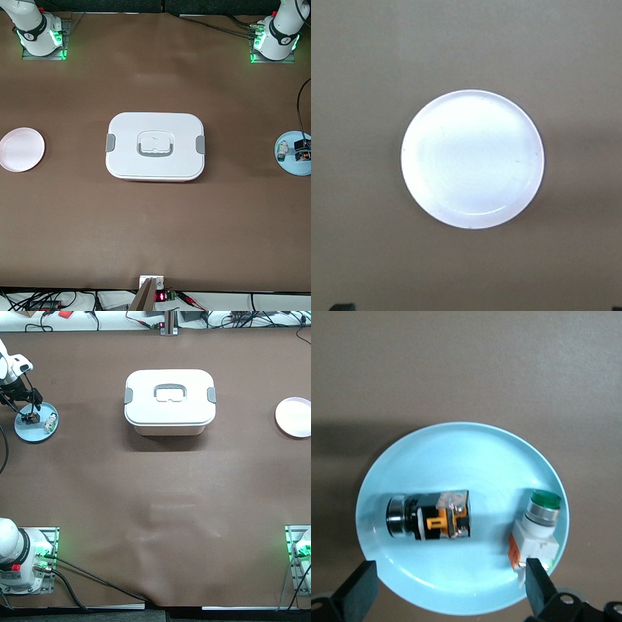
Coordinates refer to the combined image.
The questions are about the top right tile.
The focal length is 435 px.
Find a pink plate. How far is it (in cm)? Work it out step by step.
Location: (472, 159)
Opposite edges: (400, 159), (544, 159)
Span in the image = 544 - 400 = 144 px
Actual span: about 18.6 cm
Depth = focal length * actual span / span in the image = 435 * 18.6 / 144 = 56.2 cm
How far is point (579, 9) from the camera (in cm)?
53.7
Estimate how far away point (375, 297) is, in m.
0.623
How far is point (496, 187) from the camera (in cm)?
58.4
